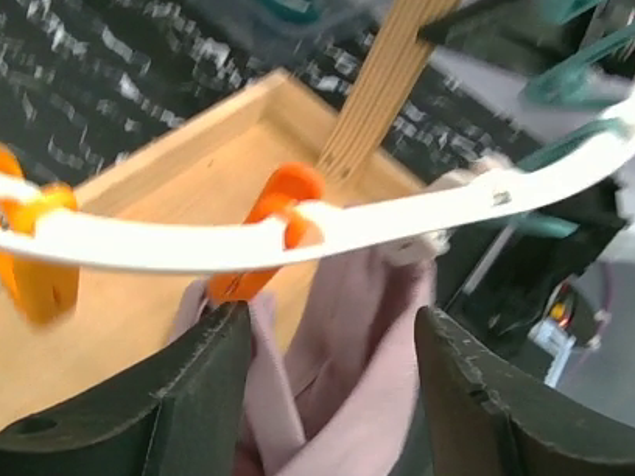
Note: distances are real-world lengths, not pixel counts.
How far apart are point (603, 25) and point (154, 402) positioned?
38.4 centimetres

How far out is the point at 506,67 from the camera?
0.381m

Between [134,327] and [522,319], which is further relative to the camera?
[522,319]

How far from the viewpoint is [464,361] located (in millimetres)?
104

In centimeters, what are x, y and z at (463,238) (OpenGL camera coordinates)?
(16.3, -0.1, -67.3)

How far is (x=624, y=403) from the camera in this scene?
0.613 meters

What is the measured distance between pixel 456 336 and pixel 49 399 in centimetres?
40.0

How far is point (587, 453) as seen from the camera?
0.201 ft

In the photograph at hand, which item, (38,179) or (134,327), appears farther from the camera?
(38,179)

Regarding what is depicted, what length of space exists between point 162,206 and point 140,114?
0.118 meters

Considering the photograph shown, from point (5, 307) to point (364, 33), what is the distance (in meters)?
0.578

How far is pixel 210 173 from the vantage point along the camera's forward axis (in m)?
0.603

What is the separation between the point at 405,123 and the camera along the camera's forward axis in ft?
2.467

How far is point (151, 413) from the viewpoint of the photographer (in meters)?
0.080

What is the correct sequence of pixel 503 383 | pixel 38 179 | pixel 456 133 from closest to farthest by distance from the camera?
pixel 503 383 < pixel 38 179 < pixel 456 133

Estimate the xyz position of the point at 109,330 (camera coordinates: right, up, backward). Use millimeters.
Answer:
(-163, -73, -481)

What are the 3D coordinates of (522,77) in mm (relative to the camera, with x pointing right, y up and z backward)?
(132, 104, -386)

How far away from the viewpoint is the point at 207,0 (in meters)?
0.733

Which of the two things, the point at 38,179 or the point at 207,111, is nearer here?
the point at 38,179

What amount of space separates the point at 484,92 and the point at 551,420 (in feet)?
2.738

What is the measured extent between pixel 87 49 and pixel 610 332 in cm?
64.8

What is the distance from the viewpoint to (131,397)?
87 mm

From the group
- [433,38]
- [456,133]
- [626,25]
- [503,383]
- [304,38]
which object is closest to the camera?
[503,383]
